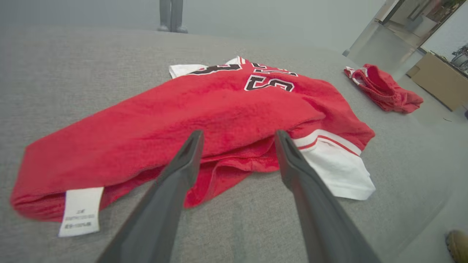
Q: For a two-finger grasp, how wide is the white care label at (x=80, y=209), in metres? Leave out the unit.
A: 0.024
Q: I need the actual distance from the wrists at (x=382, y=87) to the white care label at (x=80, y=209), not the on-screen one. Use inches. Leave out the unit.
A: 21.1
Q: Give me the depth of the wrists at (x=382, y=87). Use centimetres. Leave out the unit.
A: 39.0
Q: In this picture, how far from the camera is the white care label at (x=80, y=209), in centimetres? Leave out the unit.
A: 12.1
